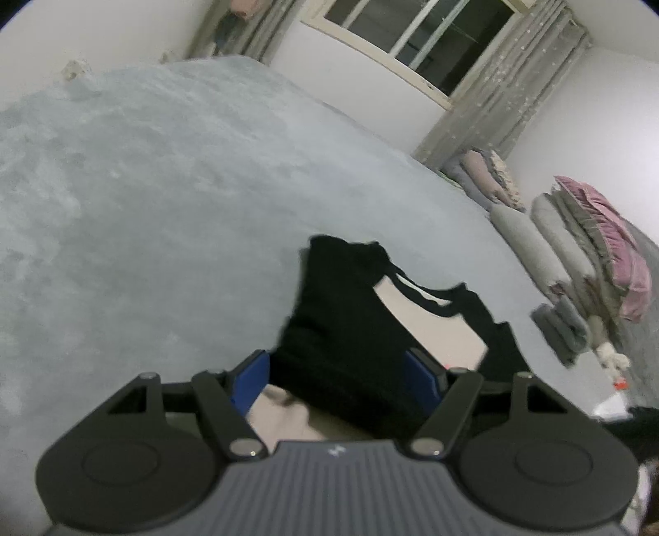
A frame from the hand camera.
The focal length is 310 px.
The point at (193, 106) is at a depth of thirty-seven centimetres.
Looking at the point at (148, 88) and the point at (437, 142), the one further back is the point at (437, 142).
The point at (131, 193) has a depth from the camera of nineteen centimetres.
